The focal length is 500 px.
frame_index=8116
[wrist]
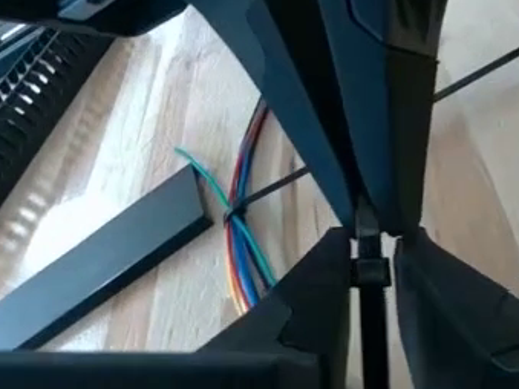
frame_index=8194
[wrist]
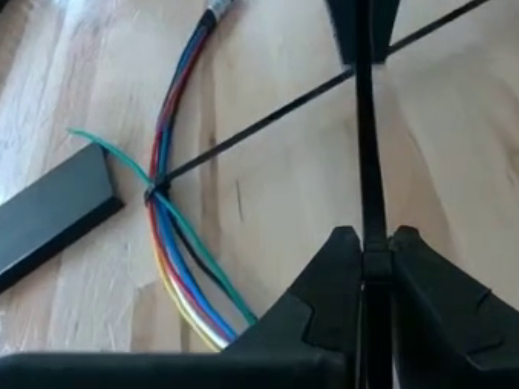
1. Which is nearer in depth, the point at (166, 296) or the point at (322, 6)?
In the comparison between the point at (166, 296) and the point at (322, 6), the closer to the camera is the point at (166, 296).
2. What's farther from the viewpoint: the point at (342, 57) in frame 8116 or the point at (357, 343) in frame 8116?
Depth comparison of the point at (342, 57) in frame 8116 and the point at (357, 343) in frame 8116: the farther is the point at (357, 343) in frame 8116.
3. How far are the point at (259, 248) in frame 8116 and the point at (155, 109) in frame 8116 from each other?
Straight-line distance, the point at (259, 248) in frame 8116 to the point at (155, 109) in frame 8116: 20.0 cm.
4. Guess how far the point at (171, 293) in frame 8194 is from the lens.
The range from the camera to the point at (171, 293) in frame 8194 is 21.5 cm.
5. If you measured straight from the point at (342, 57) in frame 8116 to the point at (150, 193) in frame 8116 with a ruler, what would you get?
As the crow flies, the point at (342, 57) in frame 8116 to the point at (150, 193) in frame 8116 is 24.2 cm.
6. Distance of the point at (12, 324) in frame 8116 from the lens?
The camera sees the point at (12, 324) in frame 8116 at a depth of 32.2 cm.
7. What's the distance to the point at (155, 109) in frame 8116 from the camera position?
The point at (155, 109) in frame 8116 lies at roughly 40.6 cm from the camera.
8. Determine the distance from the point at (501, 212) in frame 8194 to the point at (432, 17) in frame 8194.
The real-world distance between the point at (501, 212) in frame 8194 and the point at (432, 17) in frame 8194 is approximately 11.5 cm.
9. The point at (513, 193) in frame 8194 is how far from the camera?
The depth of the point at (513, 193) in frame 8194 is 16.8 cm.
